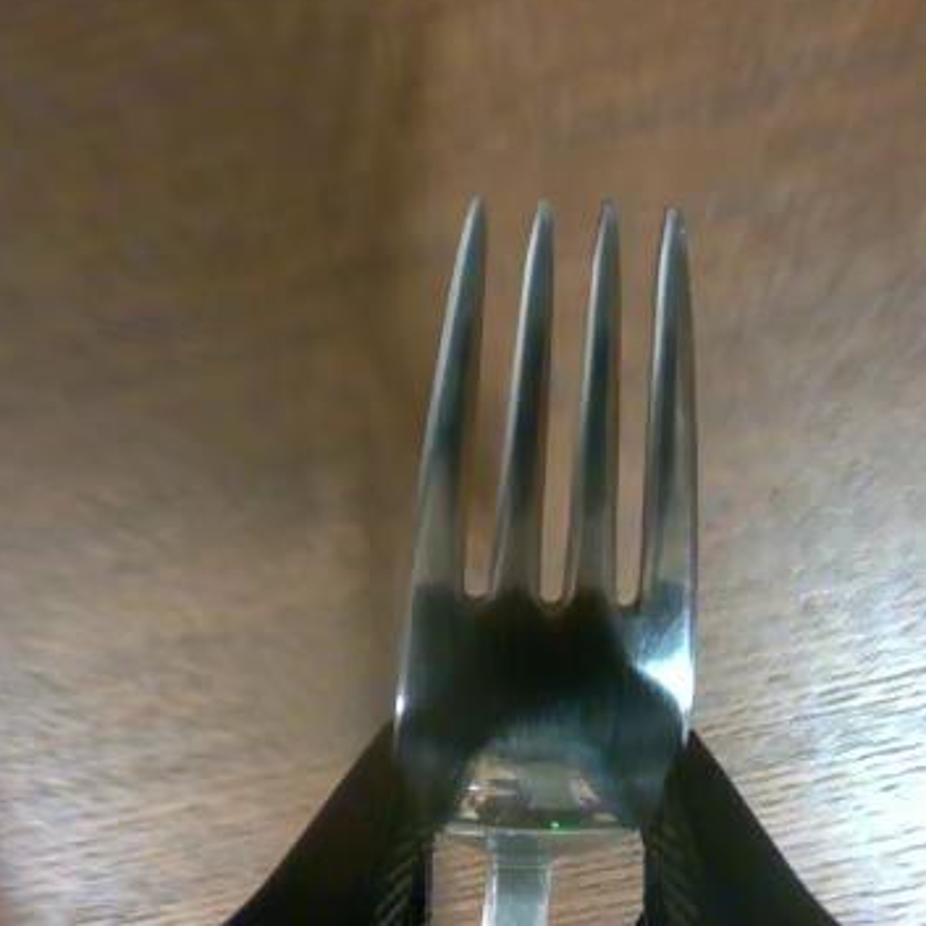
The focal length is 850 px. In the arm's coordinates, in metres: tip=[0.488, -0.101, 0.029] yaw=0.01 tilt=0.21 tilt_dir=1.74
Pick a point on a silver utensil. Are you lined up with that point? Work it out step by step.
Silver utensil: pixel (546, 685)
Spot straight below the gripper: (528, 763)
Offset right in the picture ≈ 0.002 m
Offset up in the picture ≈ 0.016 m
Picture right, in the arm's axes = (cos(yaw), sin(yaw)) = (cos(0.01), sin(0.01)) = (1.000, 0.010)
Picture up, in the arm's axes = (-sin(yaw), cos(yaw)) = (-0.010, 1.000)
Move = offset right · picture right + offset up · picture up = 0.002 · (1.000, 0.010) + 0.016 · (-0.010, 1.000) = (0.002, 0.016) m
Goal = tip + move = (0.488, -0.101) + (0.002, 0.016) = (0.490, -0.085) m
Distance to move = √(0.002² + 0.016²) = 0.016 m
Lined up (within 0.02 m)? 0.016 < 0.02, so yes
